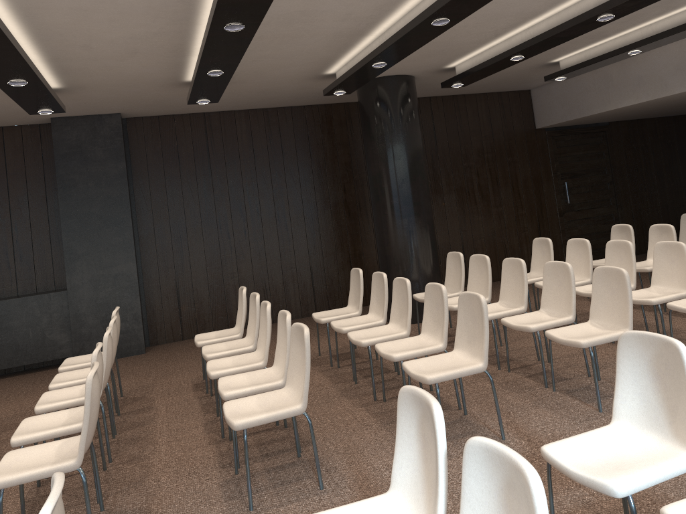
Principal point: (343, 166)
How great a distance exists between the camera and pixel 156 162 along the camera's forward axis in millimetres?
8212

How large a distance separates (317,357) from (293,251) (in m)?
2.55

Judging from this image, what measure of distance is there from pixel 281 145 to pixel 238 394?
523 centimetres

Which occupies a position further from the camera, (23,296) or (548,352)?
(23,296)

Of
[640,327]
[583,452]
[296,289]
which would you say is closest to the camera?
[583,452]

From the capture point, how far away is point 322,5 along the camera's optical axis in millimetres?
4520

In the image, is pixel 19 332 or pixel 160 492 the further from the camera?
pixel 19 332

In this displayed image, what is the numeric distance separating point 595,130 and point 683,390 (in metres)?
8.92

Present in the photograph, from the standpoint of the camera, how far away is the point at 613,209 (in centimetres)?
1058

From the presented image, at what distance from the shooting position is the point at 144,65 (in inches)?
220

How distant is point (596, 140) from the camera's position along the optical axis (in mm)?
10643

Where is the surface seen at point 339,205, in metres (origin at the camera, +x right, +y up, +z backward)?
(-0.06, -0.59, -8.98)

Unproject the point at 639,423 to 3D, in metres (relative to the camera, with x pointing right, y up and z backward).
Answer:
(1.31, -1.13, -2.59)

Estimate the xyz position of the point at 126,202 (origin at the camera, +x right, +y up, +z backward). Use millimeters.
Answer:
(-2825, -472, -7678)

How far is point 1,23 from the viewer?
11.6ft

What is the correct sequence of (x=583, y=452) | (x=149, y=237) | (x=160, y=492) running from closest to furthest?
1. (x=583, y=452)
2. (x=160, y=492)
3. (x=149, y=237)

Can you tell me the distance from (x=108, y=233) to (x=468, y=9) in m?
5.51

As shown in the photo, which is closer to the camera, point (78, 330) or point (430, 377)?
point (430, 377)

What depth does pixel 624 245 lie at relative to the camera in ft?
19.3

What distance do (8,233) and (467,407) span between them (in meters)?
6.21

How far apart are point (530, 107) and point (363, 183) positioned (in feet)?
11.1

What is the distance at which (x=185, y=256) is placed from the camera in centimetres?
822

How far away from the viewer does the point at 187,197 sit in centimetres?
830
